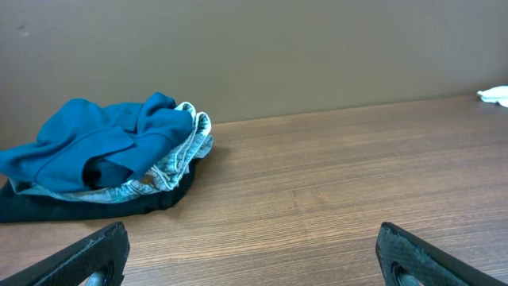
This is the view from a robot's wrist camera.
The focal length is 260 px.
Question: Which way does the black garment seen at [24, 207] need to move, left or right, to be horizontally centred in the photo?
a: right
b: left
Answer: a

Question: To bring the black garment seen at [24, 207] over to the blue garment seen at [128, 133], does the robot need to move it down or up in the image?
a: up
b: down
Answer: a

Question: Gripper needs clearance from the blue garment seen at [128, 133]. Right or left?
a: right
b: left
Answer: a

